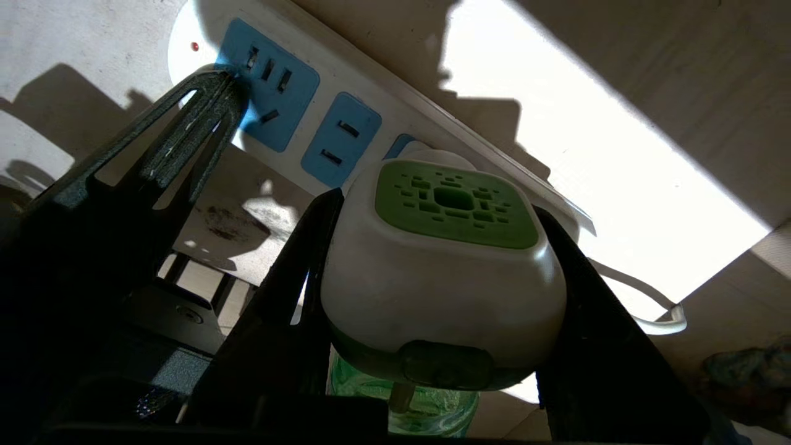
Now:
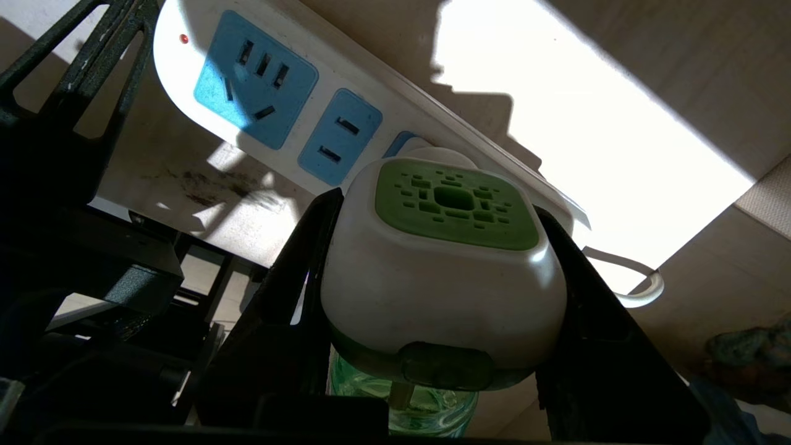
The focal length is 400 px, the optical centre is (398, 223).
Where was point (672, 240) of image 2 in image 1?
[686, 283]
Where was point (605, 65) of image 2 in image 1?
[631, 117]
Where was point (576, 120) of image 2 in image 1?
[599, 168]
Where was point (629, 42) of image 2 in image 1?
[655, 96]
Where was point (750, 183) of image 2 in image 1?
[766, 231]
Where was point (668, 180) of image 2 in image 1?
[686, 227]
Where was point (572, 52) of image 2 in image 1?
[599, 104]
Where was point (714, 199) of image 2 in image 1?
[729, 245]
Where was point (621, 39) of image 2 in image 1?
[648, 94]
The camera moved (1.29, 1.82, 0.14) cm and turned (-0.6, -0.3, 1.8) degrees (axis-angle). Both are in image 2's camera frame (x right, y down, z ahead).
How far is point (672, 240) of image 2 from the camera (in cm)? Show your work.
Same point in image 1: (686, 283)
Lens distortion: small
Corrected for the turn = (686, 283) rotated by (0.6, 0.3, -1.8) degrees = (690, 270)
Disparity in y = 270 - 240 = 30 px
Pixels from centre = 270 - 223 = 47 px
Depth = (focal length * move down - pixels from centre * move ahead) / disparity = (400 * 1.82 - 47 * 0.14) / 30 = (728 - 6.58) / 30 = 721.42 / 30 = 24.0 cm
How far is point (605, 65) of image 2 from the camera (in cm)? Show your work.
Same point in image 1: (631, 117)
Lens distortion: small
Corrected for the turn = (631, 117) rotated by (0.6, 0.3, -1.8) degrees = (631, 105)
Disparity in y = 105 - 65 = 40 px
Pixels from centre = 105 - 223 = -118 px
Depth = (focal length * move down - pixels from centre * move ahead) / disparity = (400 * 1.82 - (-118) * 0.14) / 40 = (728 - (-16.52)) / 40 = 744.52 / 40 = 18.6 cm
